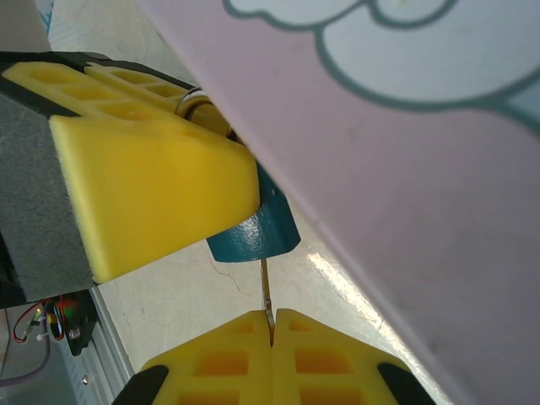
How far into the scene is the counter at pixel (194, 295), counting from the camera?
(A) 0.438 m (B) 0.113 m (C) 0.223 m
(C)
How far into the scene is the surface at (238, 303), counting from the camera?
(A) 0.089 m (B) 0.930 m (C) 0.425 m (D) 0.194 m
(D)
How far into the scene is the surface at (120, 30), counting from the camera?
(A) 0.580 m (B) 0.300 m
(B)
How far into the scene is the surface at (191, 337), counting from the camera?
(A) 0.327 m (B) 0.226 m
(B)
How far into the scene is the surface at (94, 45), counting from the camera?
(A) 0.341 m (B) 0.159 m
(A)
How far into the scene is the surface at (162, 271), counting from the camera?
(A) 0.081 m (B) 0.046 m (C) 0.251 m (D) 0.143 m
(C)
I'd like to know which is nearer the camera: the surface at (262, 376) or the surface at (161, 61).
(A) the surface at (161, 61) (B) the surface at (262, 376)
(B)
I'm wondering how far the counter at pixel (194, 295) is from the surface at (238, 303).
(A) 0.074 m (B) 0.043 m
(B)
